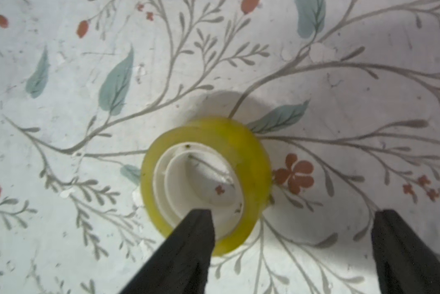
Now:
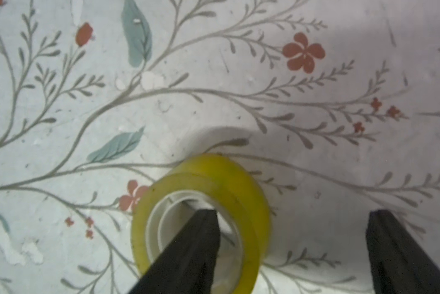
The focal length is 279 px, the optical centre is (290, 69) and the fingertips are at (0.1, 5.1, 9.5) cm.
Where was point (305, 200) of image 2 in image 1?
out of view
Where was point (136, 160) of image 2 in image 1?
[297, 134]
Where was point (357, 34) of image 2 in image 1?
out of view
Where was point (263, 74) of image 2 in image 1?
out of view
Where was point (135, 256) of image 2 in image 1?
[287, 231]
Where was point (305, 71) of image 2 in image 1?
out of view
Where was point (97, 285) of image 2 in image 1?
[245, 256]
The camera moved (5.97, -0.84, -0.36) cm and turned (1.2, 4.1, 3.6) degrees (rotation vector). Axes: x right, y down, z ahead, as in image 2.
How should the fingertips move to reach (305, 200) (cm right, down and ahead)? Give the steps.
Match in image 1: out of view, so can't triangulate
Depth by eye ≈ 10.5 cm
Right of the camera ≈ 0.6 cm
Down from the camera ≈ 4.6 cm
From the fingertips = (right, down, depth) - fingertips = (0.6, 4.6, 10.5) - (0.1, 5.1, 9.5) = (0.5, -0.5, 1.0) cm
If I closed now, would that point be between the fingertips? maybe
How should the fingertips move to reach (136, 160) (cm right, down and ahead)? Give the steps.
Match in image 1: (297, 134)
Lens distortion: small
With the camera's turn undone = (297, 134) rotated by (-1.2, -4.1, -3.6) degrees = (281, 140)
Parallax in x = 281 - 136 = 145 px
Pixels from centre = 281 - 290 = -9 px
Depth = (focal length × move right - pixels from centre × move ahead) / parallax = (279 × 5.97 - (-9) × (-0.36)) / 145 = (1665.63 - 3.24) / 145 = 1662.39 / 145 = 11.5 cm
Right of the camera ≈ -6.4 cm
Down from the camera ≈ 3.5 cm
From the fingertips = (right, down, depth) - fingertips = (-6.4, 3.5, 11.5) - (0.1, 5.1, 9.5) = (-6.5, -1.6, 2.0) cm
If I closed now, would that point be between the fingertips? no
